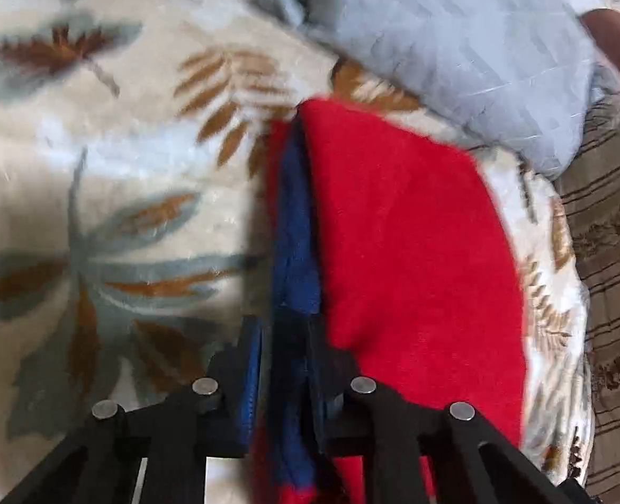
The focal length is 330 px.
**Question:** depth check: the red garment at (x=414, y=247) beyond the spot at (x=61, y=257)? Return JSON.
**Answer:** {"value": true}

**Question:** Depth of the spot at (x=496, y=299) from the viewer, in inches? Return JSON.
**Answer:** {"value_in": 7.8}

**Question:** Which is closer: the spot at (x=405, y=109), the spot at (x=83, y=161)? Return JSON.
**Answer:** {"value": "spot at (x=83, y=161)"}

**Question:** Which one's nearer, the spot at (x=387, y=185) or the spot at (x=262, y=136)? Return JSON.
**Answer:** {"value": "spot at (x=387, y=185)"}

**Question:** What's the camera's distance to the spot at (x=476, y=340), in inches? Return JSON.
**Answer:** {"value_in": 6.7}

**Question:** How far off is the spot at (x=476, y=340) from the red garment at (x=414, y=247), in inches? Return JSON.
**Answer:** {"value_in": 2.8}

